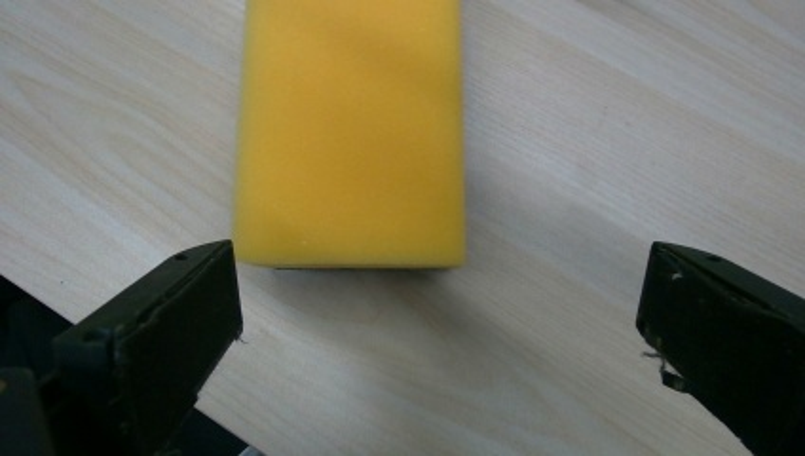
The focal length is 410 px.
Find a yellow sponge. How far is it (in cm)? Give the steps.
Pixel: (350, 190)
Edge pixels: (240, 133), (460, 133)
Apparent size = 460 - 240 = 220 px
Actual size ≈ 6.5 cm
Distance from the camera = focal length · actual size / apparent size = 410 · 6.5 / 220 = 12.1 cm
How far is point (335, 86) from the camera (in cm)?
12.2
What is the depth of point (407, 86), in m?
0.122
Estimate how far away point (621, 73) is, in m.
0.161
